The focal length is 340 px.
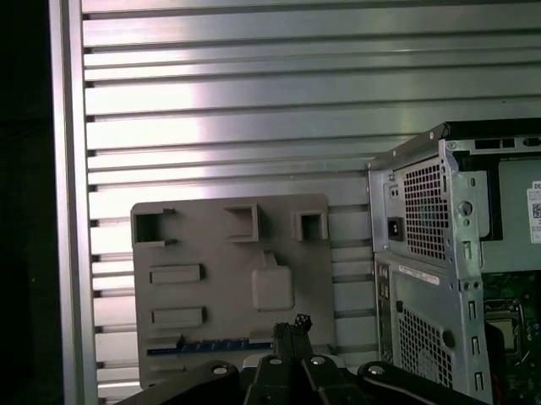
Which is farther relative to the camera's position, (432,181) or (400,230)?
(400,230)

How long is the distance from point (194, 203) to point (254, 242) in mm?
80

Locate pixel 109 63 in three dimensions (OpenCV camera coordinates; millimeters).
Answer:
(-186, -165, 383)

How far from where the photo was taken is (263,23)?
0.387 metres

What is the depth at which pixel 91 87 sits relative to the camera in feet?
1.254

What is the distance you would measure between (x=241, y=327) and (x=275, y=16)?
0.359 m

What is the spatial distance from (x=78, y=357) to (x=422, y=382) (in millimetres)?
394

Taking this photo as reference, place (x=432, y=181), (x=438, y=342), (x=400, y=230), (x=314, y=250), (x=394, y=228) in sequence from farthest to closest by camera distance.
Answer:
(x=314, y=250) > (x=394, y=228) > (x=400, y=230) > (x=432, y=181) > (x=438, y=342)

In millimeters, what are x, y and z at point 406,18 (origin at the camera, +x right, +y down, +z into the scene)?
(160, -222, 391)

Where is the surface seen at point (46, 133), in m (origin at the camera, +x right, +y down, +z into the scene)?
(-0.791, -0.257, 1.170)

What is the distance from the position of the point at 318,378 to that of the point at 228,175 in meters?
0.302

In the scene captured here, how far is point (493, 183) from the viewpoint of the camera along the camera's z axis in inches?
8.46

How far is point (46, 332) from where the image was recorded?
1.170 meters

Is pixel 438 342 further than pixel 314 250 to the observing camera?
No

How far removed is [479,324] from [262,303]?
0.462 feet

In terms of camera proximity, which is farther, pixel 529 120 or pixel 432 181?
pixel 432 181

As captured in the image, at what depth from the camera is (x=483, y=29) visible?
393mm

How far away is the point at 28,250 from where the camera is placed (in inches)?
46.32

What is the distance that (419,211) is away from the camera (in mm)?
287

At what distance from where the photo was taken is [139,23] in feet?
1.261

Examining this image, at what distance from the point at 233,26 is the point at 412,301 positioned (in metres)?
0.349

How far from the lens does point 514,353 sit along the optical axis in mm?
361

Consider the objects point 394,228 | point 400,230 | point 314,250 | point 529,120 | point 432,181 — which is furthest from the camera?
point 314,250
